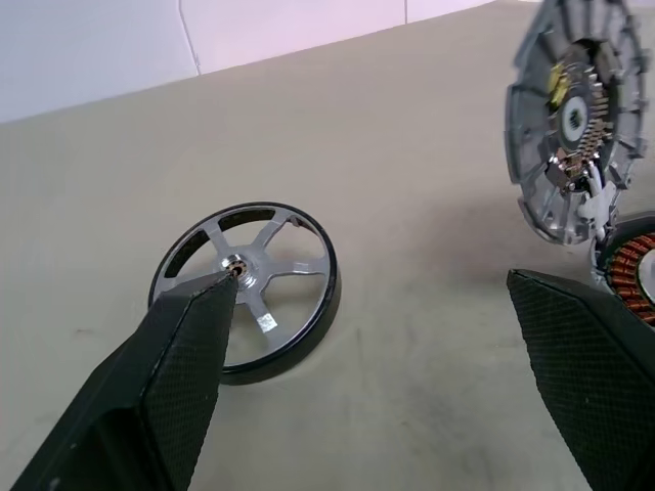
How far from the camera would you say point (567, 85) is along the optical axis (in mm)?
139

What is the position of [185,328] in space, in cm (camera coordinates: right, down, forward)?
(-2.5, 1.3, 7.0)

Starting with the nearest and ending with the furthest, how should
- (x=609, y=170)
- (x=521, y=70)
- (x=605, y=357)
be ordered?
(x=605, y=357) → (x=521, y=70) → (x=609, y=170)

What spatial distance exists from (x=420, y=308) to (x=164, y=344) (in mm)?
139

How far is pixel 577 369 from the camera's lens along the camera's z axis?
0.243 feet

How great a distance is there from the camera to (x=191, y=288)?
8.2 cm

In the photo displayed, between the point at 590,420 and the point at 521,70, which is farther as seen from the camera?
the point at 521,70

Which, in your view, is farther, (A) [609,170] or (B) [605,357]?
(A) [609,170]

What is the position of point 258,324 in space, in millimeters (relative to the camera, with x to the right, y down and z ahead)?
(-30, 30, 172)

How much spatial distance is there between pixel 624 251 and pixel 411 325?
89 mm

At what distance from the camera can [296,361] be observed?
0.169 meters

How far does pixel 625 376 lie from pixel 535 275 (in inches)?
1.30

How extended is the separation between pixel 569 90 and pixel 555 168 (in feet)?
0.088

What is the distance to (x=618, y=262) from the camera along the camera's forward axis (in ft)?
0.518

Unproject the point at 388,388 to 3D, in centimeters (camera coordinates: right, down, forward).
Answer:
(2.2, 5.2, 15.5)

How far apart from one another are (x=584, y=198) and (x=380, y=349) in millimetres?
99

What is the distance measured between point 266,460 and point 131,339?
0.090 meters

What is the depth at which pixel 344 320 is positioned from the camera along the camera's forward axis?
0.608ft

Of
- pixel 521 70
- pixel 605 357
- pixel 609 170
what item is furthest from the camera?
pixel 609 170

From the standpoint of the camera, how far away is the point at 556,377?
0.082 meters

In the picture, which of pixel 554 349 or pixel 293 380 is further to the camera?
pixel 293 380

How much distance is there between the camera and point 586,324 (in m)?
0.071

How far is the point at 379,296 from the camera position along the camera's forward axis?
0.194 metres
